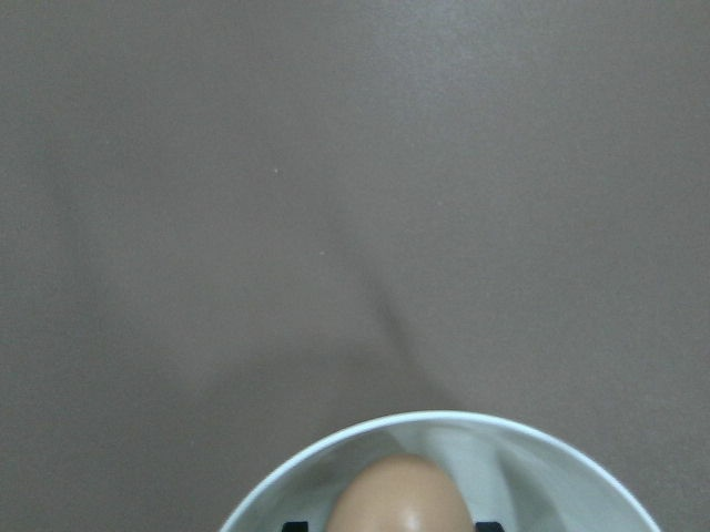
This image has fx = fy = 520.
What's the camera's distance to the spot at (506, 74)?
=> 7 inches
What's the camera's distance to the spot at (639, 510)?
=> 6 inches
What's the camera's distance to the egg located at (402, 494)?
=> 6 inches
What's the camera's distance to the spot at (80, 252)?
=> 7 inches
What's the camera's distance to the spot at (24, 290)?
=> 7 inches
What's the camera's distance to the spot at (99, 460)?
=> 7 inches
